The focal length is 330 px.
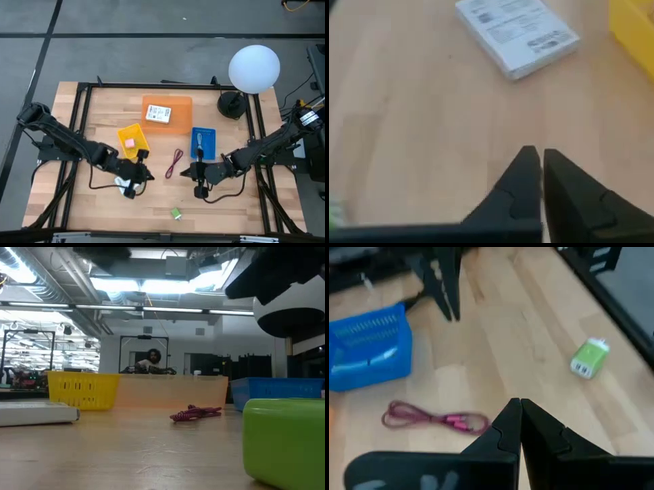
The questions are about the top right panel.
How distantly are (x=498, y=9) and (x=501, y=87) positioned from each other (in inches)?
3.74

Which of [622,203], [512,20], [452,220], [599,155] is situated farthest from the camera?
[512,20]

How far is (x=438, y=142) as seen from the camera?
271 millimetres

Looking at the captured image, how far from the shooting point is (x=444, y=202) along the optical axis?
0.243m

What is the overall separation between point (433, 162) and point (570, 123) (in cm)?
11.9

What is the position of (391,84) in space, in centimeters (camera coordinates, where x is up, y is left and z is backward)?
(3.5, 9.2, -30.8)

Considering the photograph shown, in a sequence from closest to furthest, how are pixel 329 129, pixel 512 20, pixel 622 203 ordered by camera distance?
pixel 622 203 < pixel 329 129 < pixel 512 20

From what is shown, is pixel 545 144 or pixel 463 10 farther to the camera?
pixel 463 10

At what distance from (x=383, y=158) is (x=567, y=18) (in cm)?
24.0

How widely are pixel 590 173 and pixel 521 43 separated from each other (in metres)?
0.141

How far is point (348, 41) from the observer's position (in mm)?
342

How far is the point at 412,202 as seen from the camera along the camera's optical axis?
24.4 centimetres

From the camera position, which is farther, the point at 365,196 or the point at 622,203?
the point at 365,196

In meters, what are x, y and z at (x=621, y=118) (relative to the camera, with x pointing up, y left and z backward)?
(0.003, -0.115, -0.279)

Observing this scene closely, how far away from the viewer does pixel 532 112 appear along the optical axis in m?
0.285

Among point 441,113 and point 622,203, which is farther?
point 441,113

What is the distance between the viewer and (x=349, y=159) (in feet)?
0.872

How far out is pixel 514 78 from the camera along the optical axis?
30.0 centimetres

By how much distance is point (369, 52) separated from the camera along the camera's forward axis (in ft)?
1.089

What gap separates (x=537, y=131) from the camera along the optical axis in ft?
0.900

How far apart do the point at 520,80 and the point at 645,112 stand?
11.7 cm

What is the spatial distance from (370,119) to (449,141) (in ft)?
0.238

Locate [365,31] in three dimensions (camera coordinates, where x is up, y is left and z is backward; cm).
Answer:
(9.5, 13.1, -34.9)
